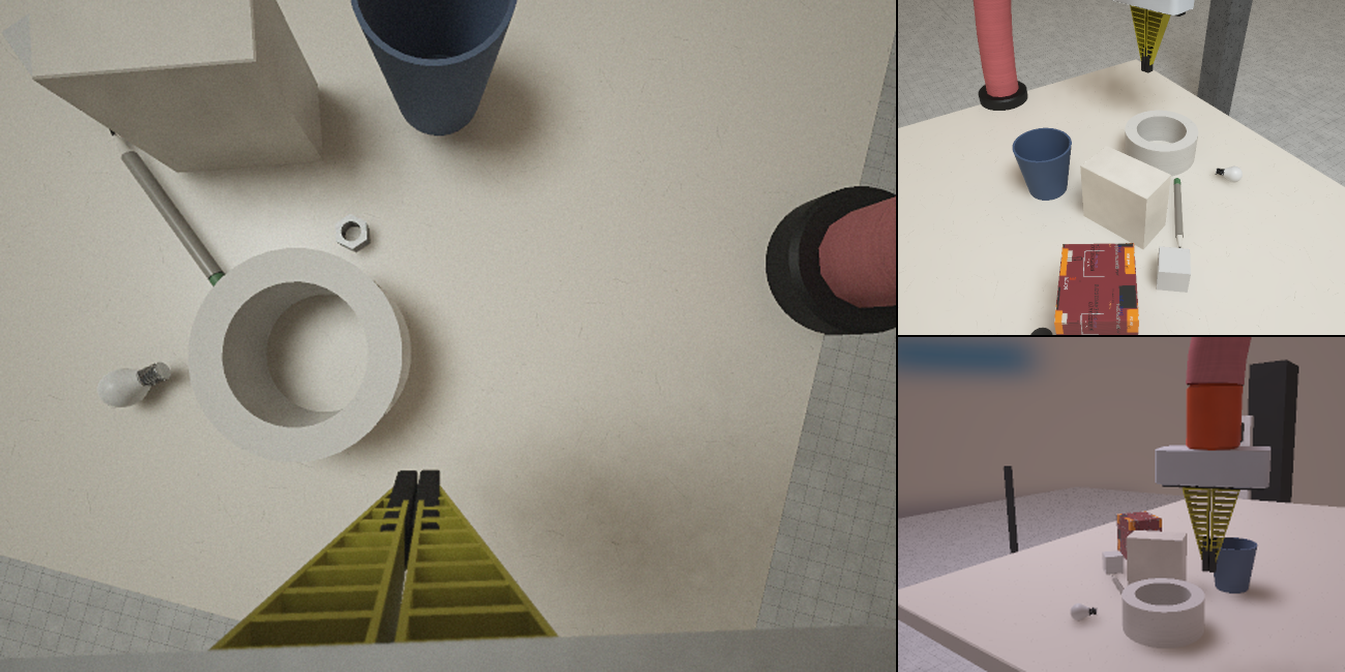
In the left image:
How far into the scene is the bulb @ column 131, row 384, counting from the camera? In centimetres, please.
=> 22.6 cm.
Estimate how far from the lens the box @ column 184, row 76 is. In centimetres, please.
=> 16.8 cm.
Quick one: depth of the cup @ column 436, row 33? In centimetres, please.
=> 23.4 cm.
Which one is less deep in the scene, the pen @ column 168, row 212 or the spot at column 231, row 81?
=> The spot at column 231, row 81.
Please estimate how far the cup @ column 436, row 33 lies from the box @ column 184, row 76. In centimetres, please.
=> 14.6 cm.
